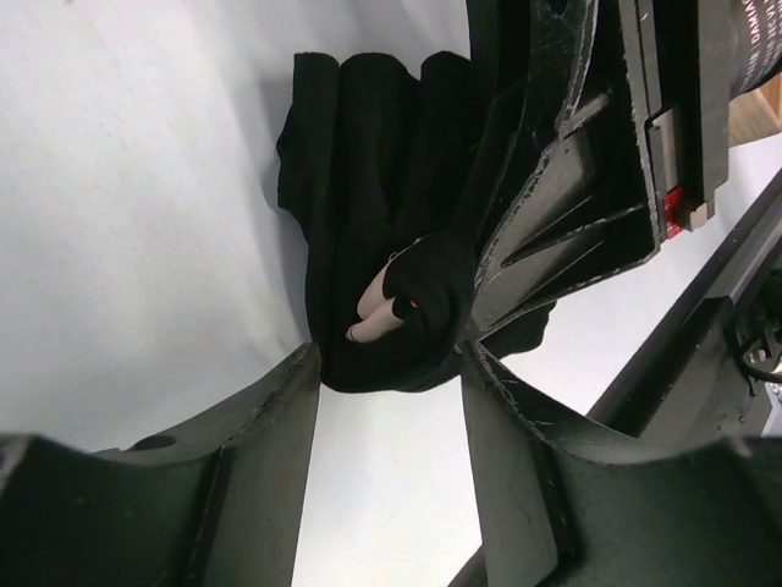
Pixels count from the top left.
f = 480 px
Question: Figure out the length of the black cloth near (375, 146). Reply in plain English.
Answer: Looks like 122 mm.

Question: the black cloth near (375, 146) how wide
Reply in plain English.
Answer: Roughly 65 mm.

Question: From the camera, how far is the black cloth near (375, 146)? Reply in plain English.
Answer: It's about 175 mm away.

